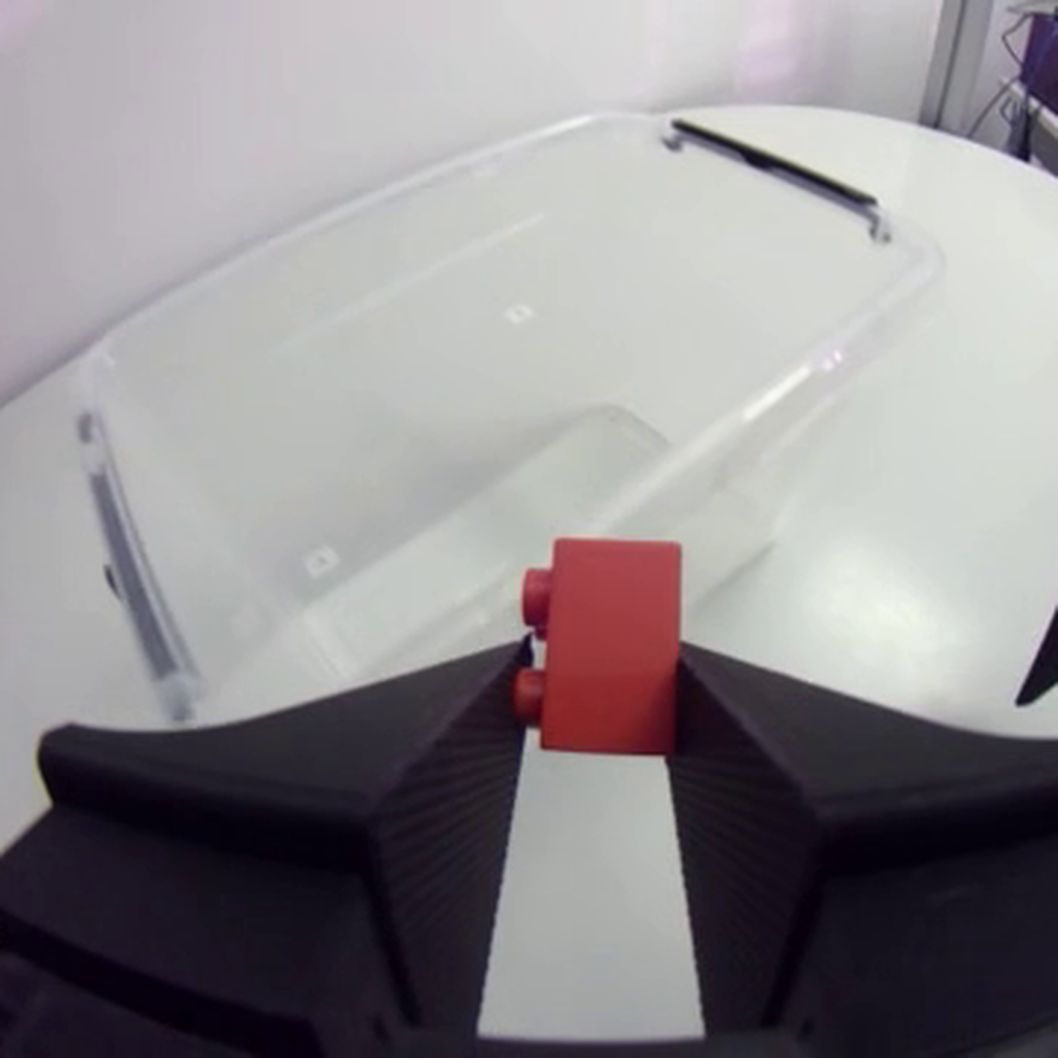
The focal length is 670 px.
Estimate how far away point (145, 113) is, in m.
0.409
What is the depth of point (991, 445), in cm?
38.8
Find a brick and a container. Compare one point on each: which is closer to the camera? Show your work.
Brick: at (618, 612), depth ≈ 10.1 cm
Container: at (504, 310), depth ≈ 31.3 cm
Comparison: 10.1 < 31.3
Closer to the camera: brick
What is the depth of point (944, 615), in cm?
31.2
